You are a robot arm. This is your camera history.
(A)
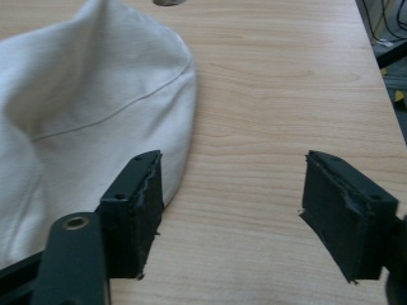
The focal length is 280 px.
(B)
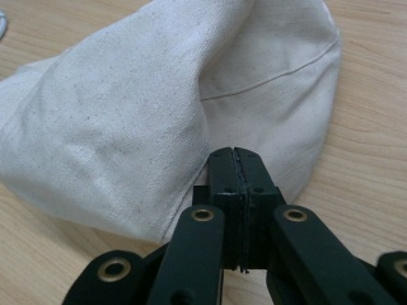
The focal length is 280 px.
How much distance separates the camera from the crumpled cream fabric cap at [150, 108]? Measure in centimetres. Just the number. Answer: 9.3
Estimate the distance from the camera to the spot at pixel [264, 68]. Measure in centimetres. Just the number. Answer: 17.5
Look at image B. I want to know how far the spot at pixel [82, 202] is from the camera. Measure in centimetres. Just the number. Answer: 10.0
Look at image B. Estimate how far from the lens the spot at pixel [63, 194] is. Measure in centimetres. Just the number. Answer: 10.3
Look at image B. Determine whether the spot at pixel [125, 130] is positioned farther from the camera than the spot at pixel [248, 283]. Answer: No.
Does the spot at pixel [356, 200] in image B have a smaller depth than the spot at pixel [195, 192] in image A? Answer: Yes.
